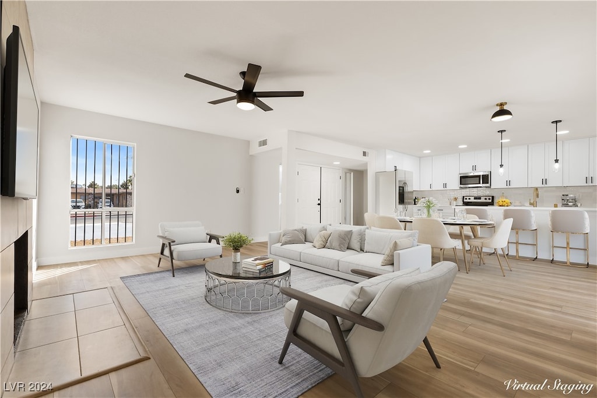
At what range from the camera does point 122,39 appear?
8.93 ft

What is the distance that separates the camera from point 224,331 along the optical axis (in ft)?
8.13

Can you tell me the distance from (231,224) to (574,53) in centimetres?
647

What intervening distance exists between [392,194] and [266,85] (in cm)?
522

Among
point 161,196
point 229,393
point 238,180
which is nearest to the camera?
point 229,393

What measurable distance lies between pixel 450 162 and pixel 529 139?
80.5 inches

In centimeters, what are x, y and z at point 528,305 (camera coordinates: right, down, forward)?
(260, 121, 318)

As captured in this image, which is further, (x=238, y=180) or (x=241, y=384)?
(x=238, y=180)

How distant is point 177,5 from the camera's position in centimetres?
222

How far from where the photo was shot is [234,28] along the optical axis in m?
2.51

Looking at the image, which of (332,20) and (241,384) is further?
(332,20)

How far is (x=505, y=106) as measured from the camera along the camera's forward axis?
4320mm

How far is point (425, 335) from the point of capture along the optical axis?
179 centimetres

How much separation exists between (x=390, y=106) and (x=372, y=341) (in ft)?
12.6

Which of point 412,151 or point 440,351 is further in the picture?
point 412,151

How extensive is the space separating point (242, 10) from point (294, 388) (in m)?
2.78

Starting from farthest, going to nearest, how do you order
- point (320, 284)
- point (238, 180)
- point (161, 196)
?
point (238, 180), point (161, 196), point (320, 284)

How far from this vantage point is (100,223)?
5355mm

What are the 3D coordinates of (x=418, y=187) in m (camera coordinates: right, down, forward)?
(3.84, -0.35, 8.99)

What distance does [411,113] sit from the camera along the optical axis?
4738mm

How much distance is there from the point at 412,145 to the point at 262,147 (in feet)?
12.7

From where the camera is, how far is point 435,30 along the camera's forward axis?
97.3 inches

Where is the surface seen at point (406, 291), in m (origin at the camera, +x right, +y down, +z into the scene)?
(0.53, 0.46, 1.38)
